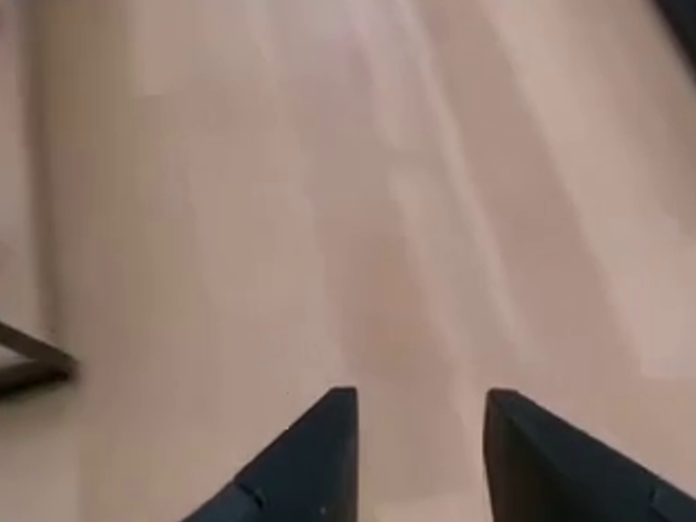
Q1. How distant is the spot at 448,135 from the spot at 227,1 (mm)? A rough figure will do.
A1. My estimate is 190 mm.

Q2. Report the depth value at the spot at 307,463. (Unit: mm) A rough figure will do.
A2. 74 mm, roughly.

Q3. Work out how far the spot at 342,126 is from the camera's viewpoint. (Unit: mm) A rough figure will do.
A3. I'd say 433 mm.

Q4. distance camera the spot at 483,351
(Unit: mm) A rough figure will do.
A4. Approximately 355 mm.

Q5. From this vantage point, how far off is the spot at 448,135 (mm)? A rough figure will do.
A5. It's 421 mm away.

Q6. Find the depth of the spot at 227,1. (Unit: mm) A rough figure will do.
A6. The depth is 496 mm.

